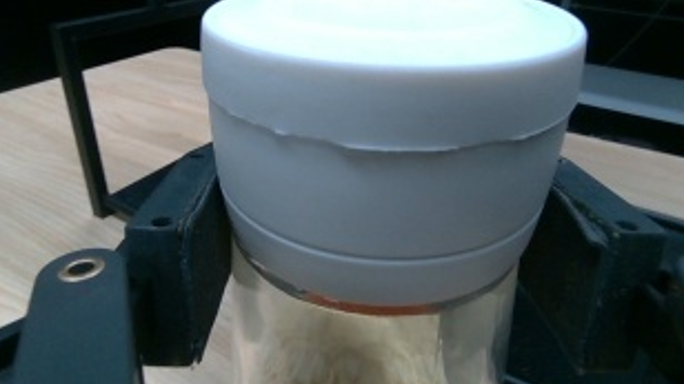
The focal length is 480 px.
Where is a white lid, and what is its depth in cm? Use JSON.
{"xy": [358, 63], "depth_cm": 5.5}
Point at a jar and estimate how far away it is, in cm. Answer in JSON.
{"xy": [391, 85], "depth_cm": 5.5}
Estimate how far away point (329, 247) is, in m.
0.066
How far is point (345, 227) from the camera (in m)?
0.064
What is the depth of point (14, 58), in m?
1.100
